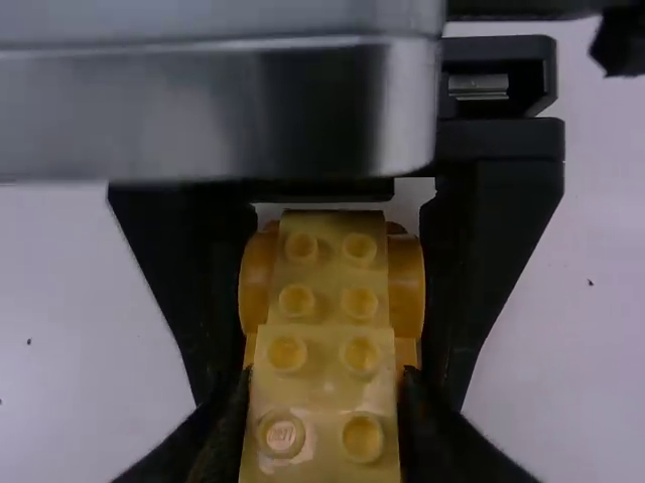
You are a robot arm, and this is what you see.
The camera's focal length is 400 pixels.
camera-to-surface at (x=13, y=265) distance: 16 cm
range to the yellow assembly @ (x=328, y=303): 10 cm
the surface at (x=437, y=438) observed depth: 6 cm
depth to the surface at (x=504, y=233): 8 cm
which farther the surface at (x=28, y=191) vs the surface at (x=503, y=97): the surface at (x=28, y=191)
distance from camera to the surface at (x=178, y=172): 5 cm
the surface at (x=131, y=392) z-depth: 13 cm
